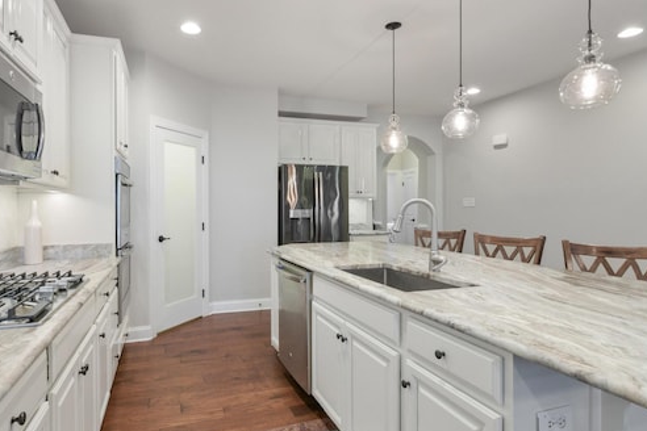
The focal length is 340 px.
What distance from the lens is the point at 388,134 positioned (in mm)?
3321

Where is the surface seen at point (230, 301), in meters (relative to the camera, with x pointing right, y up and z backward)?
(-1.16, -1.06, -4.12)

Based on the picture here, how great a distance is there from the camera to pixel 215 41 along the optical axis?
3.04 metres

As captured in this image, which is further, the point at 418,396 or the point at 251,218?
the point at 251,218

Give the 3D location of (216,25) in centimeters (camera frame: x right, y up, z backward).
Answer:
(-91, 159, -279)

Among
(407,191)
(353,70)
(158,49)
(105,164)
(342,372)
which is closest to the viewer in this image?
(342,372)

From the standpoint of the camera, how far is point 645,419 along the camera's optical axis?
1.13 m

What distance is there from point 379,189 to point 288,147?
2720 millimetres

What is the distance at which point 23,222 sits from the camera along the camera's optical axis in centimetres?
211

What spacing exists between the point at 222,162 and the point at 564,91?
324 cm

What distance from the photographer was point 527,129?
488cm

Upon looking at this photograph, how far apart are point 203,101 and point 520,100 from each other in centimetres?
419

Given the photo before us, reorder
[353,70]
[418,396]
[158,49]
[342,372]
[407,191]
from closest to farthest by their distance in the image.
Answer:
[418,396] < [342,372] < [158,49] < [353,70] < [407,191]

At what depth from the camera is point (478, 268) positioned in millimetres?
1959

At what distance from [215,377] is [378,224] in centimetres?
372

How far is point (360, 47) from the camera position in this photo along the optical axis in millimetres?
3400

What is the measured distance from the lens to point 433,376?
1.19 m

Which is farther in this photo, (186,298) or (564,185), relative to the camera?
(564,185)

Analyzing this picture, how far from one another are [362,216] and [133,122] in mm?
3503

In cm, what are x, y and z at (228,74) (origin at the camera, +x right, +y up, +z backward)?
(-109, 159, -378)

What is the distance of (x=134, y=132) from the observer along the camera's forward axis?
10.3 feet

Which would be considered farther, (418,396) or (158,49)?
(158,49)

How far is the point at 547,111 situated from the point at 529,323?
451cm
